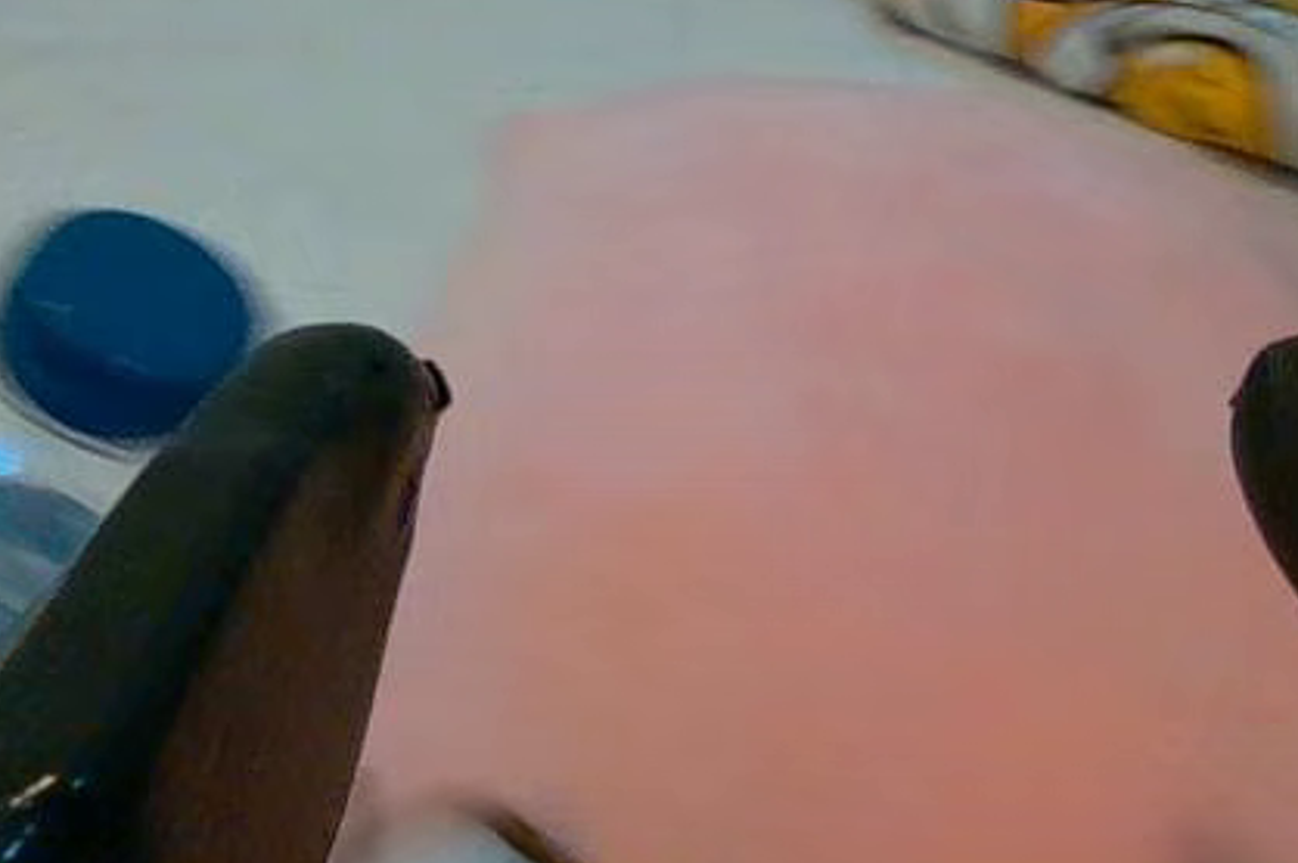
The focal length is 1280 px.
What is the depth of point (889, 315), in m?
0.22
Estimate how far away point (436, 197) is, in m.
0.56
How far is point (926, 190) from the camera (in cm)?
26.2
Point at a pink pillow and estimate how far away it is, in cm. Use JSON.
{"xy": [846, 594], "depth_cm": 17.1}
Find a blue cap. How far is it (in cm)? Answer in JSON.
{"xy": [119, 321], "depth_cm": 15.1}
